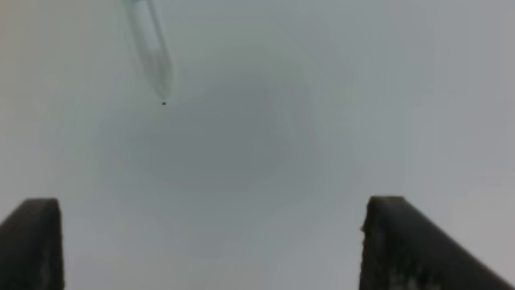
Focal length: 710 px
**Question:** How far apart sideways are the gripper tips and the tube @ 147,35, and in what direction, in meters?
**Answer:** left by 0.022 meters

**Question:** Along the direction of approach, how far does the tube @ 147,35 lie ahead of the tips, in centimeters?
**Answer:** ~38.0 centimeters

